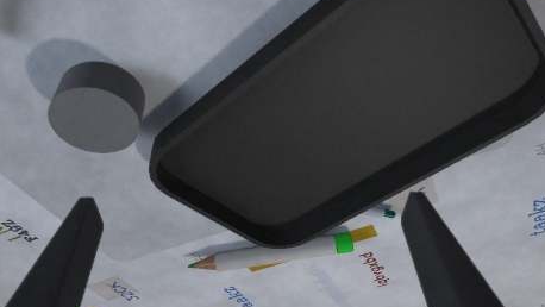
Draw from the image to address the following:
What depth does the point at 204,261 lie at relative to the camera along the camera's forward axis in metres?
0.347

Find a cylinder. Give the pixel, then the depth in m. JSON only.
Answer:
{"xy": [98, 107], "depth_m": 0.215}

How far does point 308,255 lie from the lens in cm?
33.8

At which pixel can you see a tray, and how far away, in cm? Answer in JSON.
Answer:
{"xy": [364, 93], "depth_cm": 24.5}

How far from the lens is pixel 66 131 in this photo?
224 millimetres

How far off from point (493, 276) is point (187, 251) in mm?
278

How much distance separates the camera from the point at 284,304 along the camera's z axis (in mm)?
424

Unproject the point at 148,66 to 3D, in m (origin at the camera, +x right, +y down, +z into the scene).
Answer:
(-0.063, -0.045, 0.225)

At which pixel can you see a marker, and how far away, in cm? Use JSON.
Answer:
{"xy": [276, 254], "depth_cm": 33.9}

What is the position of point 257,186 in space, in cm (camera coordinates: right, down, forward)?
(-1.0, 2.2, 29.4)

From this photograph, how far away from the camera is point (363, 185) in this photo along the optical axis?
30.1 cm

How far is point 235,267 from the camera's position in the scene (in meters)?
0.342

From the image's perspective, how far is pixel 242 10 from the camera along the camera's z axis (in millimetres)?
207

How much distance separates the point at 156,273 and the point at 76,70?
206 mm

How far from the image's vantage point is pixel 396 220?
0.340m
